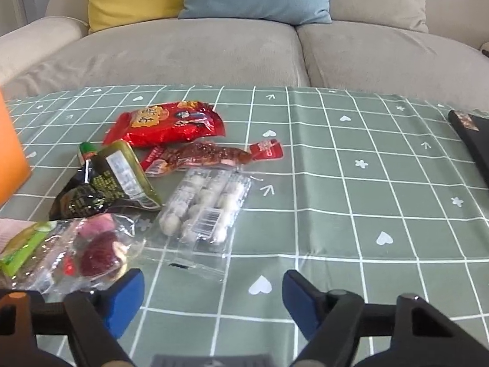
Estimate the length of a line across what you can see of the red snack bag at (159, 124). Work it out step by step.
Real size ≈ 12.1 cm
Edge pixels: (109, 130), (220, 117)
Size in pixels = √((220 − 109)² + (130 − 117)²) = 112 px
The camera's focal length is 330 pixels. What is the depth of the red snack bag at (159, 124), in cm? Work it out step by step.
Depth = focal length × real size ÷ size in pixels = 330 × 12.1 ÷ 112 = 35.7 cm
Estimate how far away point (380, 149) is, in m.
0.317
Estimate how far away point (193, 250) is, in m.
0.233
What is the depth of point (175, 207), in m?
0.248
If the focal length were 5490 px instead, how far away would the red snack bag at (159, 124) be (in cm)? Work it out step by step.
Depth = focal length × real size ÷ size in pixels = 5490 × 12.1 ÷ 112 = 593.1 cm
